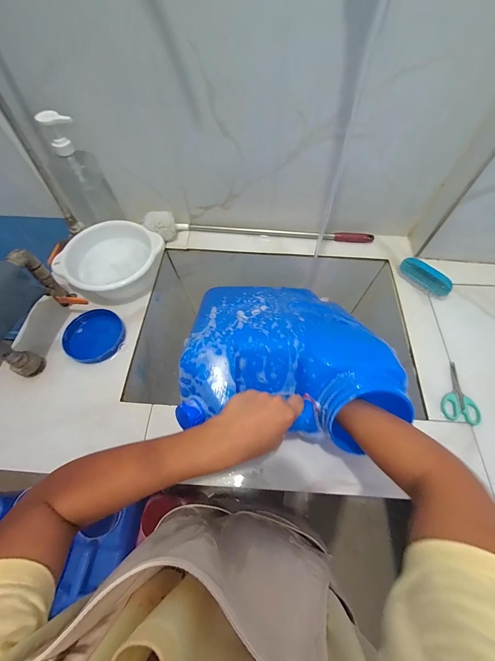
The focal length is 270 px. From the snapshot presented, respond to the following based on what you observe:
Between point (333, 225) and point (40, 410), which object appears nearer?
point (40, 410)

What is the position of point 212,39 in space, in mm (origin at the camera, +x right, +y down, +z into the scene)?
(-59, -492, 458)

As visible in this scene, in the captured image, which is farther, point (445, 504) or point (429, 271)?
point (429, 271)

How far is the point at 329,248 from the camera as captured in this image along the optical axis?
71.7cm

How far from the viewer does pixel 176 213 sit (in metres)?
0.70

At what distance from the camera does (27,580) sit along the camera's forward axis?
8.22 inches

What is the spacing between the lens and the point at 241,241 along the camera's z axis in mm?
736

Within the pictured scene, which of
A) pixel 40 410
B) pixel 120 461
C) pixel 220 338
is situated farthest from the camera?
pixel 40 410

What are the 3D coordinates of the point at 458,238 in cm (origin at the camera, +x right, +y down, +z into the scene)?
(48.5, -21.2, 62.3)

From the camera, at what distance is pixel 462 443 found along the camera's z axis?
0.48m

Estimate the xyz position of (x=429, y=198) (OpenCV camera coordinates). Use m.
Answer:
(0.428, -0.309, 0.635)

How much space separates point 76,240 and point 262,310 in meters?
0.47

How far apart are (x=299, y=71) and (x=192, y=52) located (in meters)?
0.19

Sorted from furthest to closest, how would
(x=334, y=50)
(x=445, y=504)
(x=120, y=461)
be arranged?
(x=334, y=50)
(x=120, y=461)
(x=445, y=504)

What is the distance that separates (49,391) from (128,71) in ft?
2.01

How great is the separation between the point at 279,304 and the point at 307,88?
15.31 inches

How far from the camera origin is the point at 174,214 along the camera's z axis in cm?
70.4

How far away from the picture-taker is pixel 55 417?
510 mm

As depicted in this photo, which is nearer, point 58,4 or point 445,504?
point 445,504

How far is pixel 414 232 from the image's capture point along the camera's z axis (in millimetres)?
685

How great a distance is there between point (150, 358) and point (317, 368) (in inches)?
16.63

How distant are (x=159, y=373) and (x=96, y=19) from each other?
65.2 centimetres

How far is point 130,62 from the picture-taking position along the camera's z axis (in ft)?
1.56
